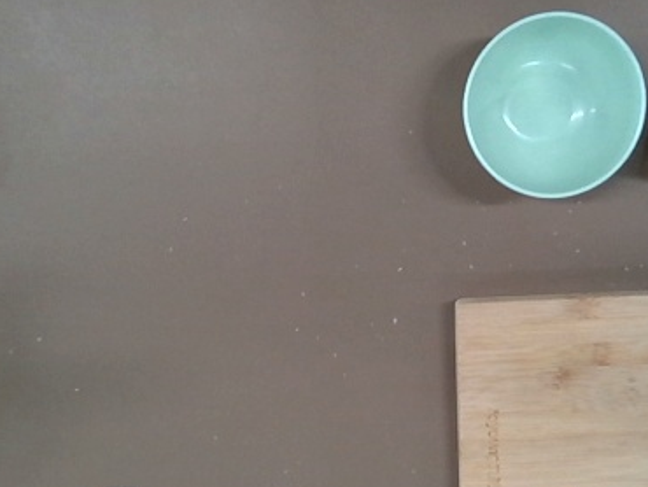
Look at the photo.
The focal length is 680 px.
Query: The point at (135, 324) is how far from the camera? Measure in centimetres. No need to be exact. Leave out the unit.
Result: 55
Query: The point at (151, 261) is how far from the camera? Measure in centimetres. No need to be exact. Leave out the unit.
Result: 54
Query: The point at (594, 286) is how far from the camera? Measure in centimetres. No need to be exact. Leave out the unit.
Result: 50
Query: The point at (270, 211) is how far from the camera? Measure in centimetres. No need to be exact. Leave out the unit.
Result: 52
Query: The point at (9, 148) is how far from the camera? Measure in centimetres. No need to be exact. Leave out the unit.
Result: 54
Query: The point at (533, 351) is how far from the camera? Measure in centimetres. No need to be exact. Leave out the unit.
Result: 50
